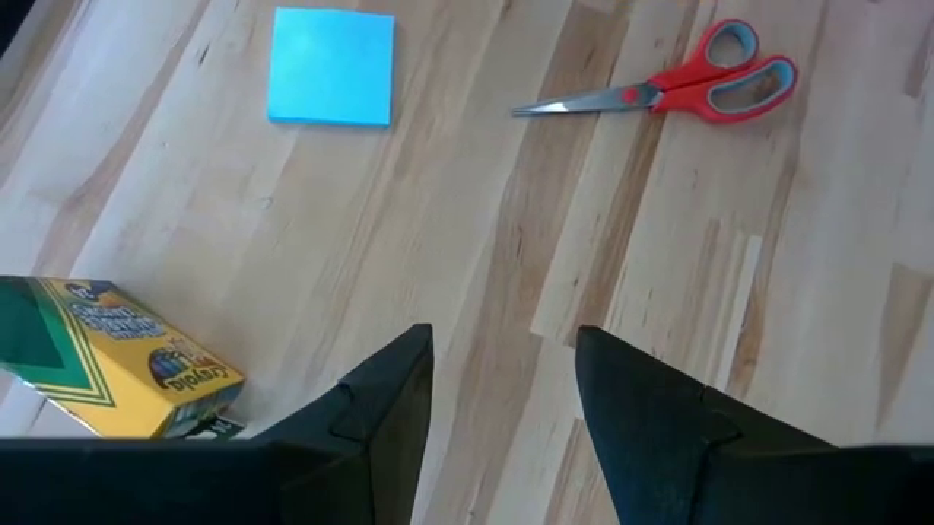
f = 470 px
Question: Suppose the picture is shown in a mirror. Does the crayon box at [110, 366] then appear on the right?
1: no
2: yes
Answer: 2

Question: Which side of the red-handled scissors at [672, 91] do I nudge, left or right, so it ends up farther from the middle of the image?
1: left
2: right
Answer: 1

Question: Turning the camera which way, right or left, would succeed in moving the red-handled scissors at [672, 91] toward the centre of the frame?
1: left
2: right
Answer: 2

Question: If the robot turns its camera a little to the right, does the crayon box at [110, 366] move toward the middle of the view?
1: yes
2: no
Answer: 2

